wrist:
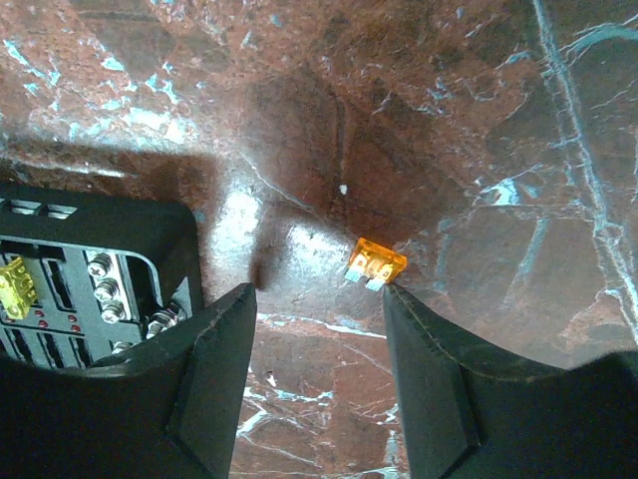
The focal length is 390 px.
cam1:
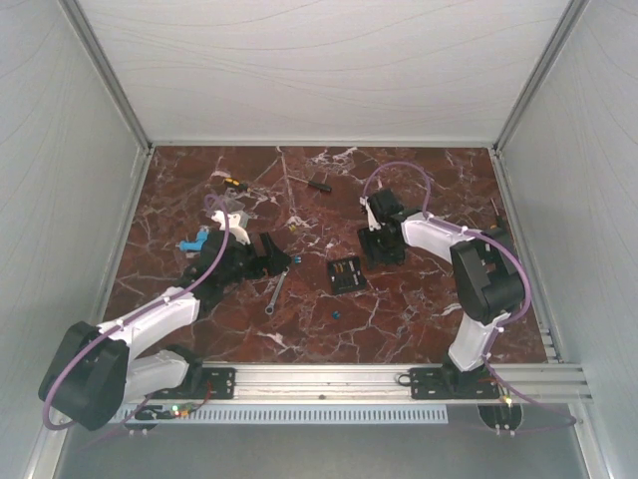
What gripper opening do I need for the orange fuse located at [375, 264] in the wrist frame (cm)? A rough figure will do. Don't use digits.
Two centimetres
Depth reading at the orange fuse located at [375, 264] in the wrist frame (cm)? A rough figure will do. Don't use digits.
Fourteen centimetres
